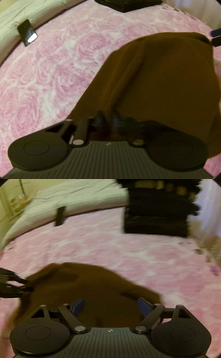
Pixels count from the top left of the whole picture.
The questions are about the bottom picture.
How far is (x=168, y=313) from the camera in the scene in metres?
0.078

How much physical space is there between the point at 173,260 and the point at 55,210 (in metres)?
0.787

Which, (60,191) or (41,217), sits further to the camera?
(60,191)

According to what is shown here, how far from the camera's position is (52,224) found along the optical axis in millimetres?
606

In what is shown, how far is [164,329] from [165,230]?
453mm

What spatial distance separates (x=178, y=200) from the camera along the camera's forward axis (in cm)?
26.3

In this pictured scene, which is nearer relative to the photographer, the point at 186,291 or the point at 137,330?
the point at 137,330

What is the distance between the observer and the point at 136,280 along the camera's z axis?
0.288 m

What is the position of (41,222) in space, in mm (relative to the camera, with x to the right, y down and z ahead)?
(-513, -393, 604)

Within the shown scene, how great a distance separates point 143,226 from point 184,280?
0.277 meters

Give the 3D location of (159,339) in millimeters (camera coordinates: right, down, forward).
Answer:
(29, 37, 44)

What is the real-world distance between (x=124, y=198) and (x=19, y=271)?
2.470 feet

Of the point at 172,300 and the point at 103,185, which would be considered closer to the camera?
the point at 172,300

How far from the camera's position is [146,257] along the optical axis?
0.338 m

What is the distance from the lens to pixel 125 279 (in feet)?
0.974

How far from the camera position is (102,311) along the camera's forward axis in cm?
21.9

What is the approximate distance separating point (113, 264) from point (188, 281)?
0.254 meters

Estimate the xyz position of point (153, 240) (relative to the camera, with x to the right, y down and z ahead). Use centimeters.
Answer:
(18.8, -13.6, 38.8)

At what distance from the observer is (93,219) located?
1.758 ft

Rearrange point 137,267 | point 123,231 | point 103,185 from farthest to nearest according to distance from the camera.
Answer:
point 103,185, point 123,231, point 137,267

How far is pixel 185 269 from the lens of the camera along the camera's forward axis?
285 mm

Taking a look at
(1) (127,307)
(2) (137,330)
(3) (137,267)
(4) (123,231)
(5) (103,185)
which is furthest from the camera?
(5) (103,185)

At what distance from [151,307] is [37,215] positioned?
2.940ft
